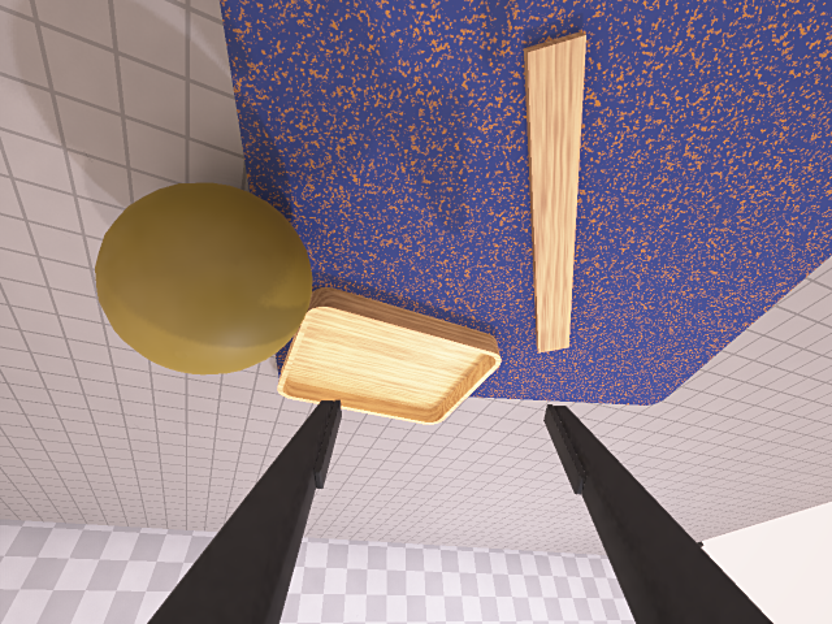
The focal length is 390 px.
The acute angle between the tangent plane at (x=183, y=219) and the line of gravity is 14 deg.
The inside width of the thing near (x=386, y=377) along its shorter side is 3.1 inches.
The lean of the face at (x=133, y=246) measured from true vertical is 27 deg.
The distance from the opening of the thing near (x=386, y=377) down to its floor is 0.4 inches.
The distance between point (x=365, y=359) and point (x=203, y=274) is 5.0 inches.
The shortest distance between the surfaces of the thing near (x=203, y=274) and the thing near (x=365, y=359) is 0.6 inches.
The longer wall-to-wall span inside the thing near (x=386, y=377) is 4.1 inches.
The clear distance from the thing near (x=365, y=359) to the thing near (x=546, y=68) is 0.9 inches.
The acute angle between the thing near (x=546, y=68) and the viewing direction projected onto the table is 12 deg.
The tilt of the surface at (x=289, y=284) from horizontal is 69 deg.
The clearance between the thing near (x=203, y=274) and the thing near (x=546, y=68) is 3.5 inches.
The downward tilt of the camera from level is 44 deg.
